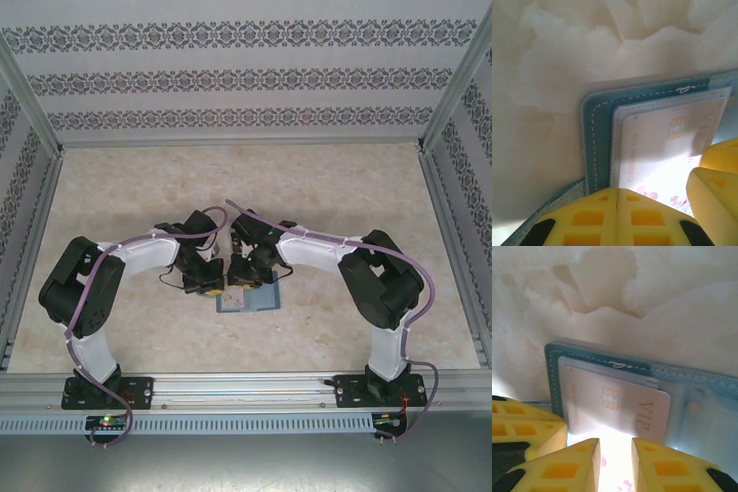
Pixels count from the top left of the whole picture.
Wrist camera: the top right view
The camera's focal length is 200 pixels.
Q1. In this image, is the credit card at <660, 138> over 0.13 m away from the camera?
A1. no

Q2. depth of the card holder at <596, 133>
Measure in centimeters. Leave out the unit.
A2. 7.8

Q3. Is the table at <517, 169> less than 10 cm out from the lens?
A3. yes

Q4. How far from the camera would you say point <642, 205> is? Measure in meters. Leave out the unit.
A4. 0.074

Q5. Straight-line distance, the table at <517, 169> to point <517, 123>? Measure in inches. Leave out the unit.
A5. 0.8

